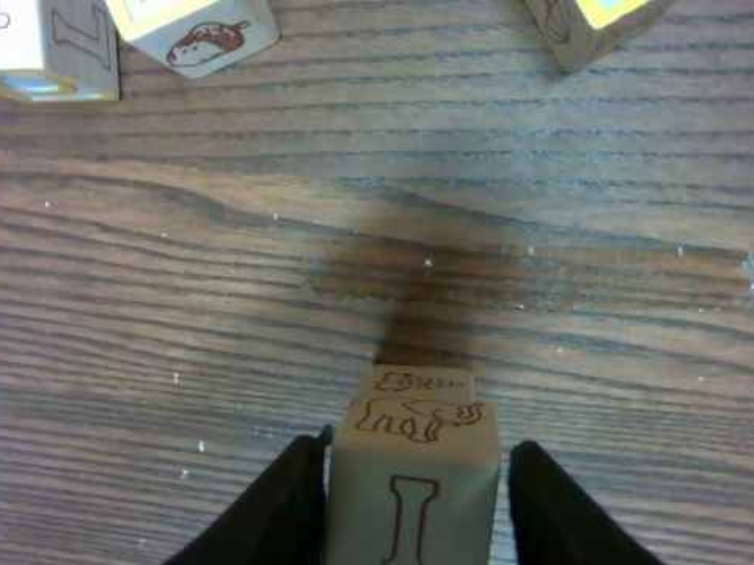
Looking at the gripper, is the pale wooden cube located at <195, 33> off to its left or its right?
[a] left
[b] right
[a]
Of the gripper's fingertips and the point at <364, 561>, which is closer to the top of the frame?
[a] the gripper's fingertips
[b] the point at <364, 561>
[a]
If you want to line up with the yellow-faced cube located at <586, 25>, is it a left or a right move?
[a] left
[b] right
[b]
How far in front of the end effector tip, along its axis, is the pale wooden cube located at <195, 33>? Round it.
0.07 m
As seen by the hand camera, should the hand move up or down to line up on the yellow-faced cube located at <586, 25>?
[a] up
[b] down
[a]
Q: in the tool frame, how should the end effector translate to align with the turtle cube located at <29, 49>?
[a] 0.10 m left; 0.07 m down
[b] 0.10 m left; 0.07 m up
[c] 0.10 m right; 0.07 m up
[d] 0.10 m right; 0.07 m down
[b]
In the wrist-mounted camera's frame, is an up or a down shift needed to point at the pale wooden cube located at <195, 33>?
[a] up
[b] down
[a]
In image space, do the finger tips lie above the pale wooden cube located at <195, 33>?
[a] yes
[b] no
[b]
